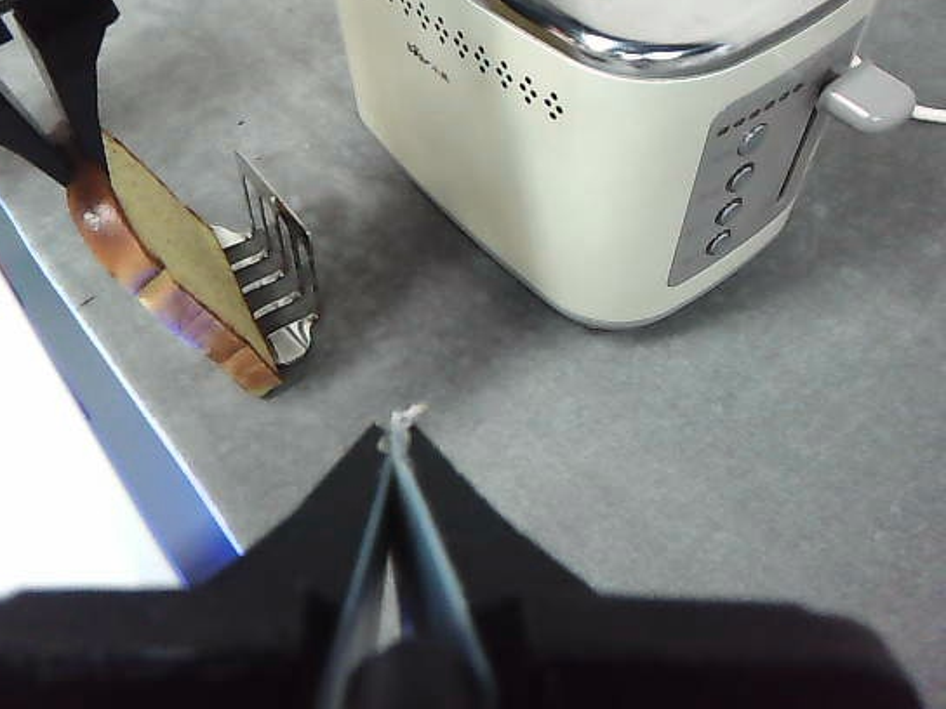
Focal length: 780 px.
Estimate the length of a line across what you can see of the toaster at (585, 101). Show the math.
Physical size ≈ 27.6 cm
Edge pixels: (357, 101), (913, 101)
Size in the image = 913 - 357 = 556 px
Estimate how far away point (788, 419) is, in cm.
36.5
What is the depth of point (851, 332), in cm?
38.7
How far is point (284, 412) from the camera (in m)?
0.396
